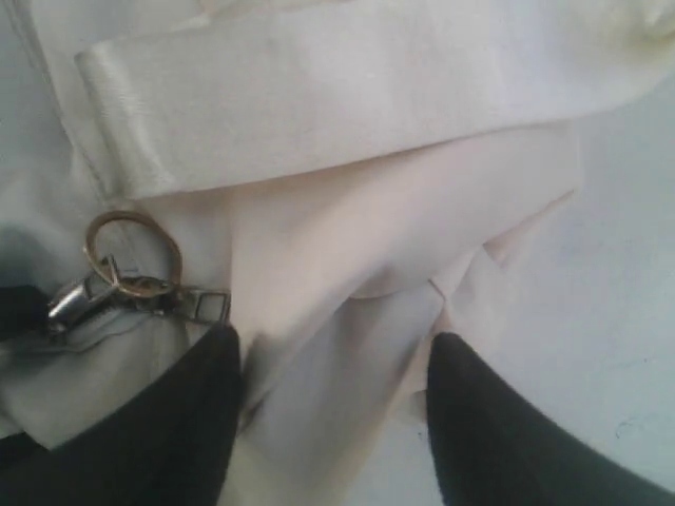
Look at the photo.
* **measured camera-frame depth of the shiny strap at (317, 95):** 4.5 in
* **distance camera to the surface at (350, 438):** 5.0 in
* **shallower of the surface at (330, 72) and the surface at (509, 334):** The surface at (330, 72)
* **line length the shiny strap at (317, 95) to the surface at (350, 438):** 3.2 in
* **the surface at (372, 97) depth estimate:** 4.5 in
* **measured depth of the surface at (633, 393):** 6.8 in
